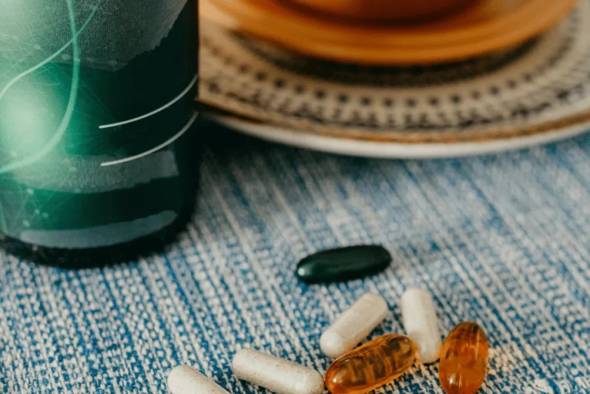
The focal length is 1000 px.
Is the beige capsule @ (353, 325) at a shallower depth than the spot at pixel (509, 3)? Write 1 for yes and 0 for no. 1
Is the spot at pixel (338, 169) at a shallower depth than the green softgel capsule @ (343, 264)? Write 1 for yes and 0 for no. 0
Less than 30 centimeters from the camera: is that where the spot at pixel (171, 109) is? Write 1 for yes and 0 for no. 1
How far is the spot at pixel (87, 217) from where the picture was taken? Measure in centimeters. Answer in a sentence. Along the camera's viewing axis, the spot at pixel (87, 217) is 23.4 centimeters out.
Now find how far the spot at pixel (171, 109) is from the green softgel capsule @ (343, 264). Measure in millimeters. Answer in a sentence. From the green softgel capsule @ (343, 264) to the spot at pixel (171, 109) it is 57 millimeters.
